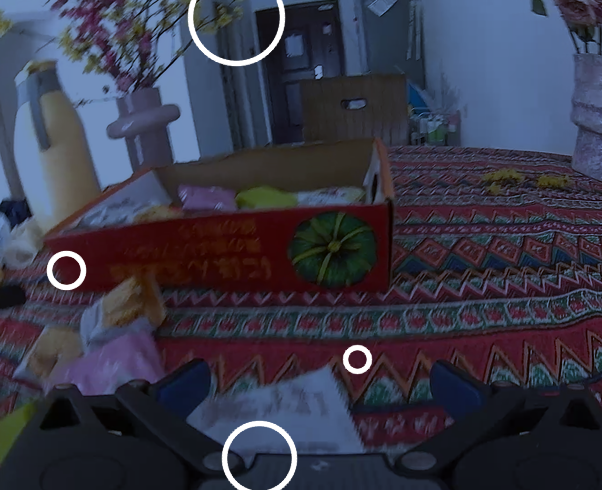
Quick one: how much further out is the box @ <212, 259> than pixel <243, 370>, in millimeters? 55 millimeters
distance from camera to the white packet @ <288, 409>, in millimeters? 141 millimeters
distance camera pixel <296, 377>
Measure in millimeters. 176 millimeters
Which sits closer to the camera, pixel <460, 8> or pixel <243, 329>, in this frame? pixel <243, 329>
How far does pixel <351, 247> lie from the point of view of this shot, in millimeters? 217 millimeters
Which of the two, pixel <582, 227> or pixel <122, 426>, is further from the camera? pixel <582, 227>
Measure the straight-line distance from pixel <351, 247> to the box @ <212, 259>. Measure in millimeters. 100 millimeters
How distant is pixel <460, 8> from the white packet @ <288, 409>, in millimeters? 2049 millimeters
